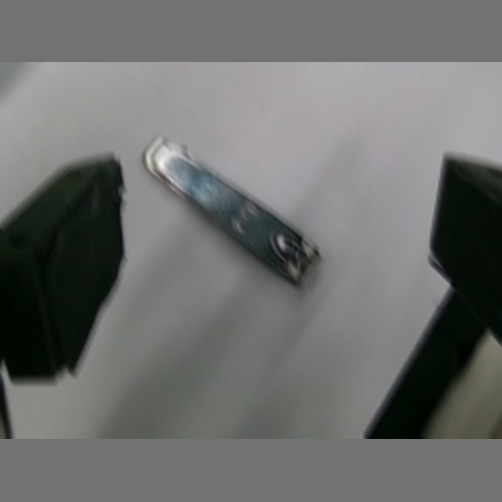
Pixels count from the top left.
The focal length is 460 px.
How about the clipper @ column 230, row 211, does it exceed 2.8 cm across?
No

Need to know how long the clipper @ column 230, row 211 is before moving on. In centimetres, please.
5.7 cm

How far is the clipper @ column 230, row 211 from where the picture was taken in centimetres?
12.6 cm

